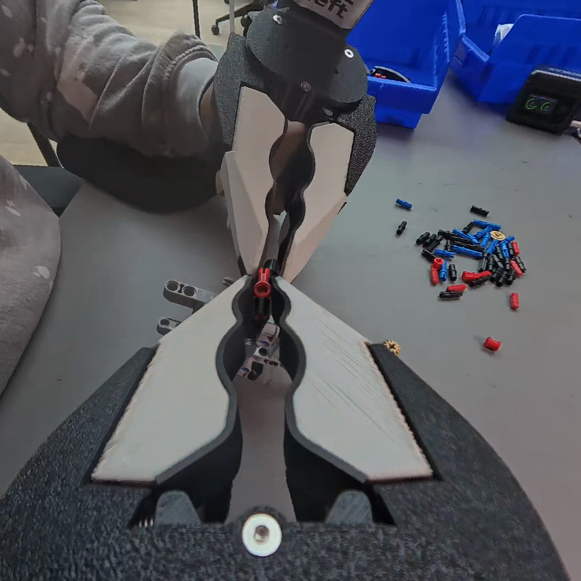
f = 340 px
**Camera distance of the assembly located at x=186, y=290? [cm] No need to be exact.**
I'd estimate 16 cm.

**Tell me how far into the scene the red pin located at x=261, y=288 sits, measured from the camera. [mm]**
I'd say 139 mm.

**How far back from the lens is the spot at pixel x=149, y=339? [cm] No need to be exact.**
It's 22 cm away.

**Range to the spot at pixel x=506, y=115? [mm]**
518 mm, roughly.

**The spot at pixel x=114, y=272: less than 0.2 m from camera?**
No

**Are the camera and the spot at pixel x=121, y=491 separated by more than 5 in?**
No

